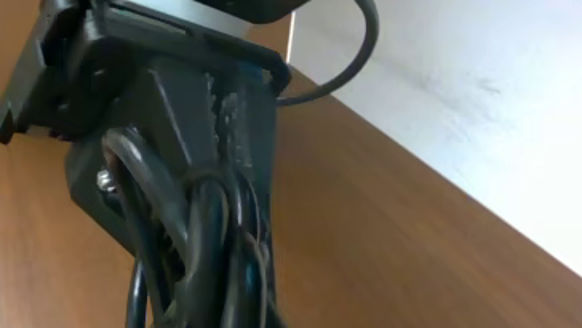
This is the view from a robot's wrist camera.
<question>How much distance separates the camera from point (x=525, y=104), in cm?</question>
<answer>I'd estimate 72.4 cm.</answer>
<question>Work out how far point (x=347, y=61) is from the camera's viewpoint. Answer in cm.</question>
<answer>Its depth is about 102.2 cm.</answer>
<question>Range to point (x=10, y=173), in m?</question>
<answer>Depth: 0.734 m.</answer>
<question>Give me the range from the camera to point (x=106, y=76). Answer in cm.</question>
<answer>Close to 15.2 cm.</answer>
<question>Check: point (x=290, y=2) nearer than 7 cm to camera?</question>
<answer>No</answer>
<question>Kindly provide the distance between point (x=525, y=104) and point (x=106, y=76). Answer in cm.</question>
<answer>Roughly 68.1 cm in a straight line.</answer>
